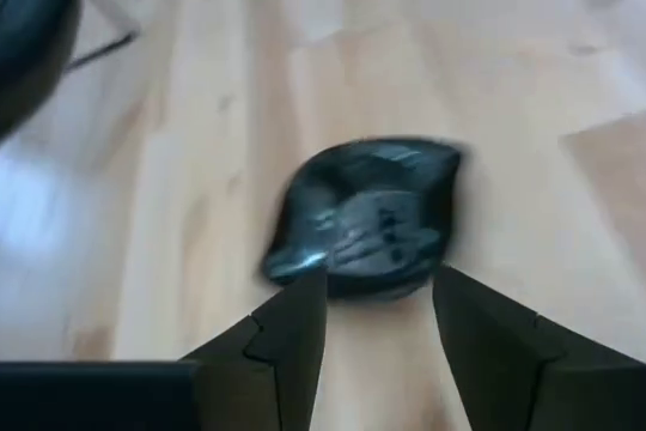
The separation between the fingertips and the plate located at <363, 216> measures 2.8 in.
